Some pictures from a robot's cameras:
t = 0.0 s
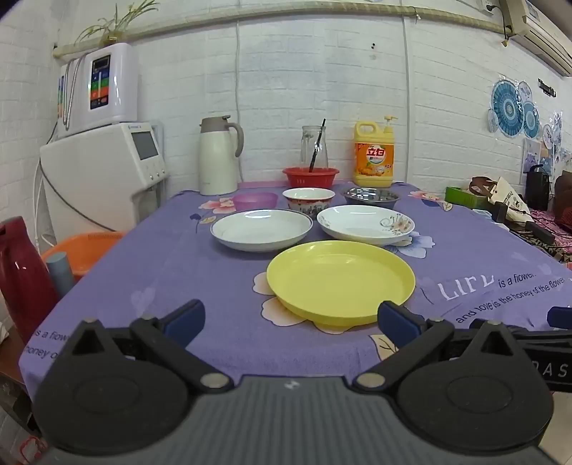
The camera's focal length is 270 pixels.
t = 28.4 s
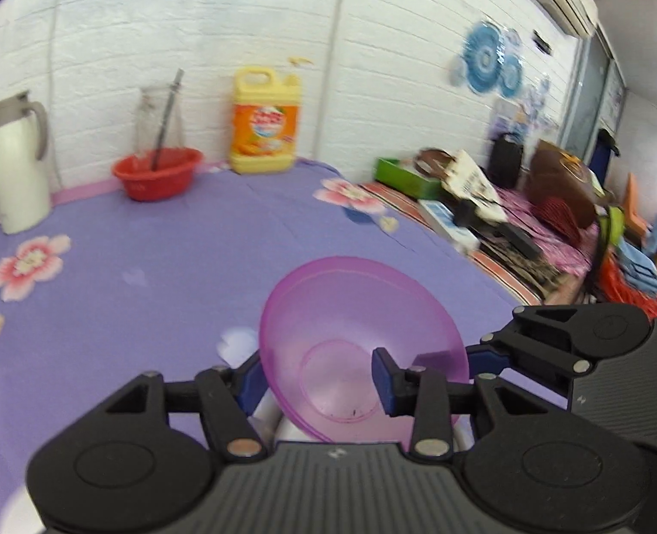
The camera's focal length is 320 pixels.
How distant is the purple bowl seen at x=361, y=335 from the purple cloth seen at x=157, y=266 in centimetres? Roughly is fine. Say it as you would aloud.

Thirty centimetres

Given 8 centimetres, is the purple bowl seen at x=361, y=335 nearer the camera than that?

No

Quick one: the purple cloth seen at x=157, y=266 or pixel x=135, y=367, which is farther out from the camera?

The purple cloth seen at x=157, y=266

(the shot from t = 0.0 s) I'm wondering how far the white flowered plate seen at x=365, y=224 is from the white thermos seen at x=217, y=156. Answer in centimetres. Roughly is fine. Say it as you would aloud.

Fifty-one centimetres

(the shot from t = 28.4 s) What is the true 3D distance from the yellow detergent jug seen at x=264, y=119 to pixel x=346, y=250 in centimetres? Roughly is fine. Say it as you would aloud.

Thirty-five centimetres

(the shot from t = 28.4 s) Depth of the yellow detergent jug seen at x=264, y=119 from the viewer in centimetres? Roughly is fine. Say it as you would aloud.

Fifty-nine centimetres

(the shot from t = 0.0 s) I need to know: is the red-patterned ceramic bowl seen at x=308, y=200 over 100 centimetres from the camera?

No

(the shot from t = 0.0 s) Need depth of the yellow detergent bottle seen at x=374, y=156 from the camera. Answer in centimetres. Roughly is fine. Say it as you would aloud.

Eighty-five centimetres

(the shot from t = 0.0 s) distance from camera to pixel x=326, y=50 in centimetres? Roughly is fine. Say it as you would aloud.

Eighty centimetres

